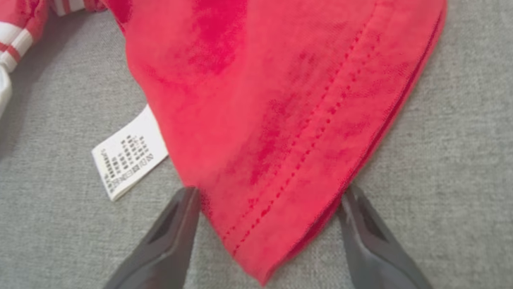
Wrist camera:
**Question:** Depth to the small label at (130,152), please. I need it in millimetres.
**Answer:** 131 mm.

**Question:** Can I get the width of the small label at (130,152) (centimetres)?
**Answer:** 3.0 cm.

